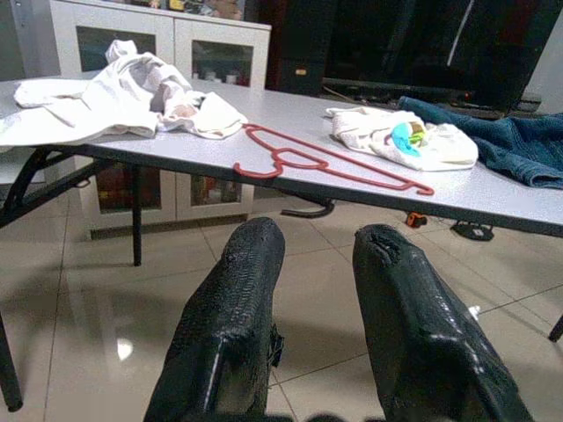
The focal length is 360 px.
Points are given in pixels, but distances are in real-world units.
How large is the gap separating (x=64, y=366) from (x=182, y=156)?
0.884 m

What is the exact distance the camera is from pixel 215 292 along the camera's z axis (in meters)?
0.067

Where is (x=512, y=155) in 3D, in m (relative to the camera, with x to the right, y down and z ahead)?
(0.397, -0.098, 0.623)

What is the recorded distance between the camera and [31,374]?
38.65 inches

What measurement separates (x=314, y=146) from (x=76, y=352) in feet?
3.173

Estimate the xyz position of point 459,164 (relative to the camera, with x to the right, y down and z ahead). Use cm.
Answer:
(29.9, -8.0, 61.3)

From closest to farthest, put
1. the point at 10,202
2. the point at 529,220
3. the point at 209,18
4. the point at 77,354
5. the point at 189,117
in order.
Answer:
the point at 529,220, the point at 189,117, the point at 10,202, the point at 77,354, the point at 209,18

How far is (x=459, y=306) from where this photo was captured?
6.6 centimetres

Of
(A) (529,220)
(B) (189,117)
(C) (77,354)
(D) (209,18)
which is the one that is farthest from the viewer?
(D) (209,18)

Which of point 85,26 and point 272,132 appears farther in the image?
point 85,26

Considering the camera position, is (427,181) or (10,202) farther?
(10,202)

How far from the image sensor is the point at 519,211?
0.474m

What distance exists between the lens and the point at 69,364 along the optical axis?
3.368 ft

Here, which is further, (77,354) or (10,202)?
(77,354)

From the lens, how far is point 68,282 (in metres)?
1.323

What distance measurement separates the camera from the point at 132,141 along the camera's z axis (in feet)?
1.715

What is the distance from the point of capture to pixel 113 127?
50.3 centimetres

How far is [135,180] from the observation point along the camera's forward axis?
1.281 meters

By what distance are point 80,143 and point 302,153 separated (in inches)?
12.42

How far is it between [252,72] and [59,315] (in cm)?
117.1

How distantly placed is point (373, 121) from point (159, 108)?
0.386 m

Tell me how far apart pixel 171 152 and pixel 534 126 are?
2.213 ft

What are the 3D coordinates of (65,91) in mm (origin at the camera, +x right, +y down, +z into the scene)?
(-389, -212, 632)
